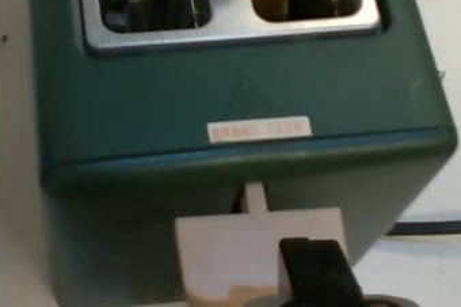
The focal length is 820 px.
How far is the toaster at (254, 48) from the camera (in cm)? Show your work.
True span ~ 12.4 cm
Opposite edges: (34, 65), (425, 35)
Span in the image = sqrt((425 - 34)**2 + (65 - 35)**2) = 392 px
Depth = focal length * true span / span in the image = 820 * 12.4 / 392 = 25.9 cm
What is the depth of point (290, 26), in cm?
25.7
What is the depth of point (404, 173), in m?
0.257
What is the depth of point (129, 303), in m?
0.366
